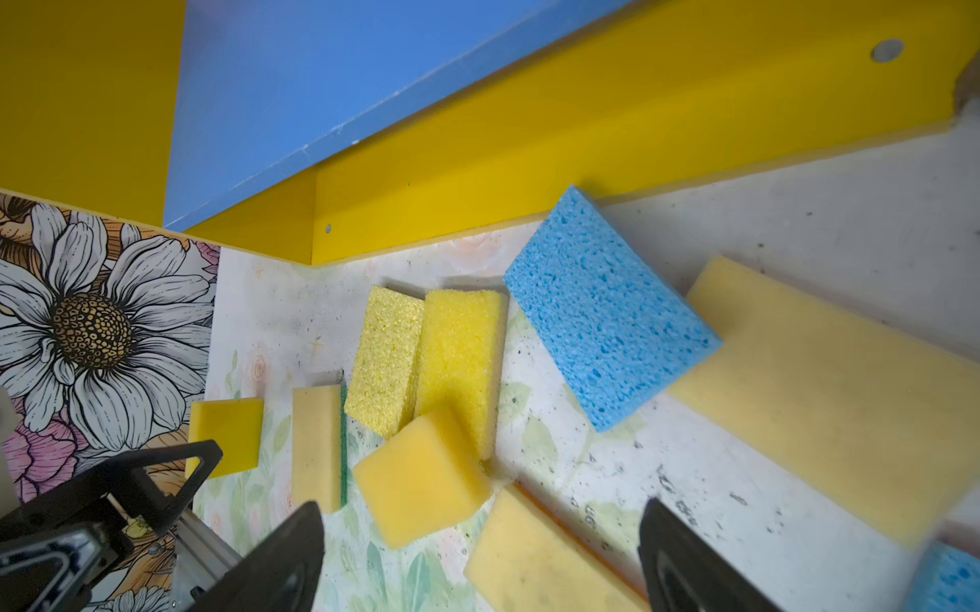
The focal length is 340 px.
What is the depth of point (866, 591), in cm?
15.2
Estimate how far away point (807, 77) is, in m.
0.17
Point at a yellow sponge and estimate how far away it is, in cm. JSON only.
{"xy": [379, 406], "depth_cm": 31.2}
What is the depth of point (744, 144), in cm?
18.0
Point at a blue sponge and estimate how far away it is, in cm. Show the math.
Position in the image: (624, 334)
Opposite edges: (529, 241), (662, 389)
Span in pixels = √((662 − 529)² + (389 − 241)²) = 199 px
Real span ≈ 11.9 cm
Distance from the camera = focal length × real span / span in pixels = 340 × 11.9 / 199 = 20.3 cm
